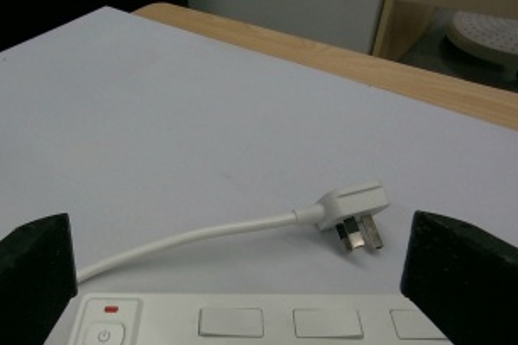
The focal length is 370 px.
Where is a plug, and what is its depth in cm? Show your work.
Pixel: (352, 203)
Endpoints: (350, 187), (356, 247)
Size in pixels = √((356 - 350)² + (247 - 187)²) = 60 px
Physical size ≈ 3.4 cm
Distance from the camera = focal length × physical size / size in pixels = 370 × 3.4 / 60 = 21.0 cm
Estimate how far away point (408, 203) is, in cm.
24.1
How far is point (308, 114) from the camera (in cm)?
31.6
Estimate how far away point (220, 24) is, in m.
0.501
